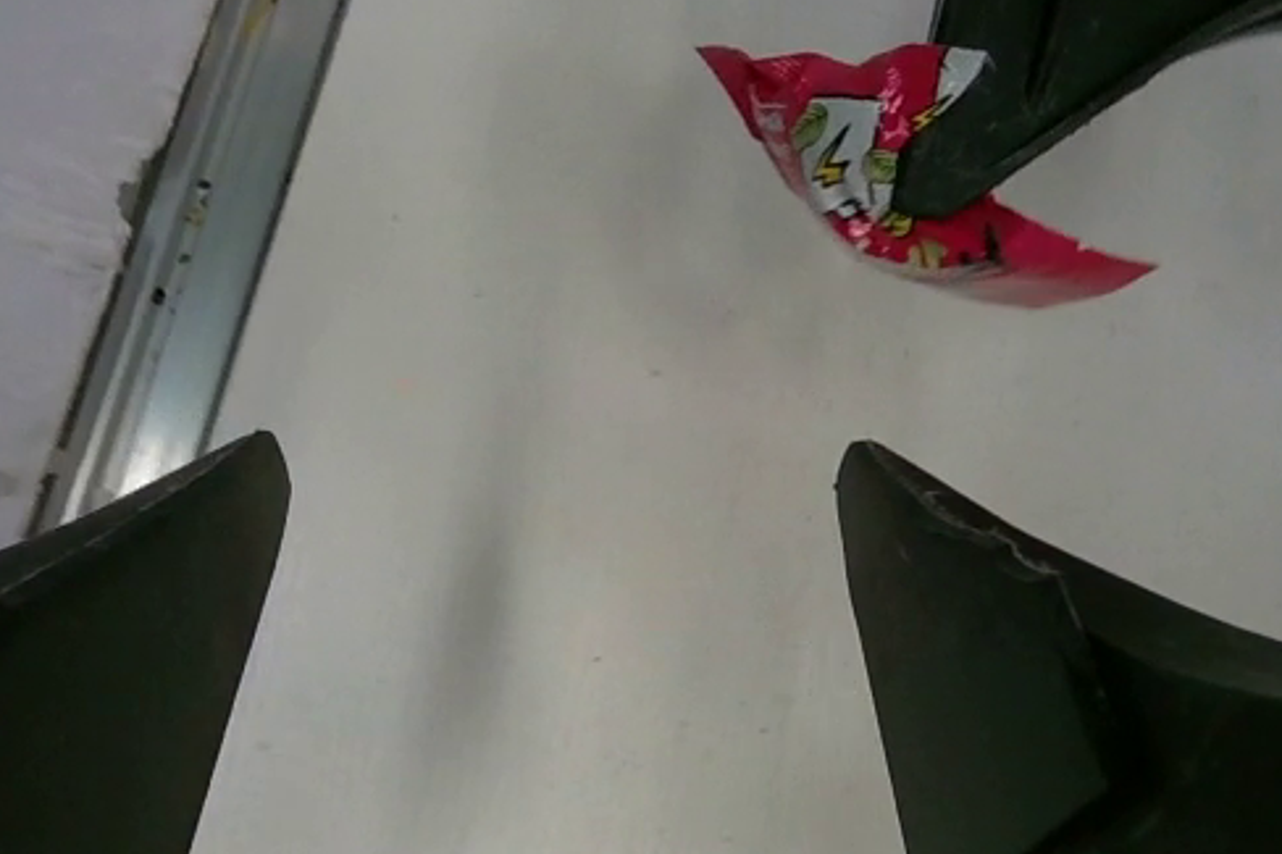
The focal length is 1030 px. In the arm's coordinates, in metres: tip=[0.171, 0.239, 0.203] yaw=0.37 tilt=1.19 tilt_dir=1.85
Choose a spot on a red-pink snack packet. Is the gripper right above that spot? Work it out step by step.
Red-pink snack packet: pixel (831, 124)
Spot straight below the gripper: (464, 569)
Error right in the picture ~ 0.070 m
Error up in the picture ~ 0.091 m
Picture right, in the arm's axes = (cos(yaw), sin(yaw)) = (cos(0.37), sin(0.37)) = (0.932, 0.362)
Picture up, in the arm's axes = (-sin(yaw), cos(yaw)) = (-0.362, 0.932)
Move = error right * picture right + error up * picture up = 0.070 * (0.932, 0.362) + 0.091 * (-0.362, 0.932) = (0.032, 0.110) m
New position = tip + move = (0.171, 0.239) + (0.032, 0.110) = (0.203, 0.349) m
Length of the move = sqrt(0.032**2 + 0.110**2) = 0.115 m
Lined up (within 0.02 m)? 0.115 >= 0.02, so no
